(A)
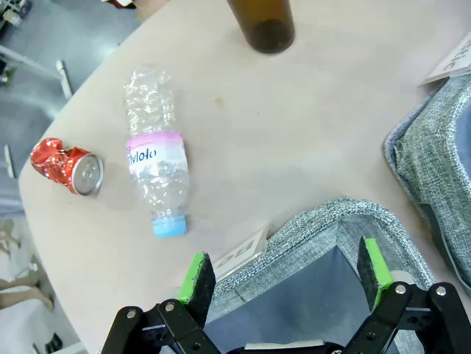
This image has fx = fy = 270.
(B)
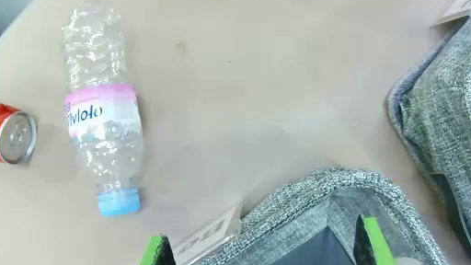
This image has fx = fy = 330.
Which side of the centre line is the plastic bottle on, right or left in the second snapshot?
left

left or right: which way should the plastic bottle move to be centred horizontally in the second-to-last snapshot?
right

